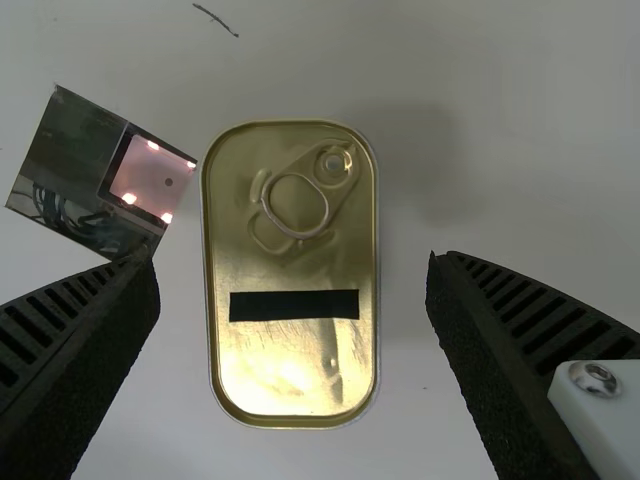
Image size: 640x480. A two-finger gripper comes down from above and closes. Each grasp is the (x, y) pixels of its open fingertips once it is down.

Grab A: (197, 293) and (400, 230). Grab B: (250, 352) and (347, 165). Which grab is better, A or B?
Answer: A

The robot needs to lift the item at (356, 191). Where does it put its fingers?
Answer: [[200, 265], [395, 265]]

